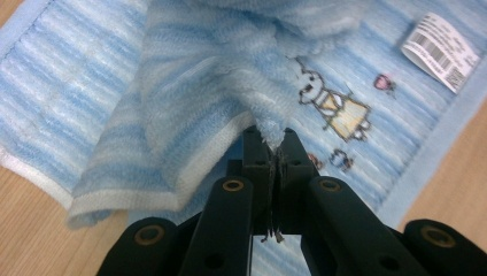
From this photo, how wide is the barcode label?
about 4.0 cm
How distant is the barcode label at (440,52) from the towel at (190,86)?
about 14.2 cm
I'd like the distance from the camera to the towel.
about 11.7 cm
